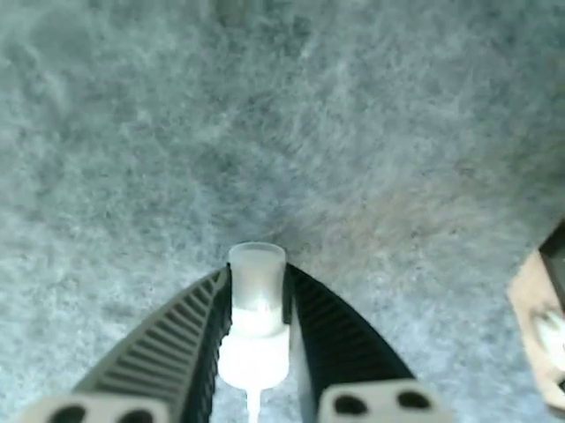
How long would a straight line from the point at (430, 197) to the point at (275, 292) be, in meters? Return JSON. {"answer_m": 0.06}
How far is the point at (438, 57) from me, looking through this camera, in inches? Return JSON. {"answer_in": 4}
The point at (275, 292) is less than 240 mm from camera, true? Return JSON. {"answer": true}
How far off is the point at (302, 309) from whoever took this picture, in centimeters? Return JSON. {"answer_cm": 10}
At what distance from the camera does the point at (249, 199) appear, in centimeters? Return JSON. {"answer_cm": 12}
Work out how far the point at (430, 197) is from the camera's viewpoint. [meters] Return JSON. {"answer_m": 0.13}
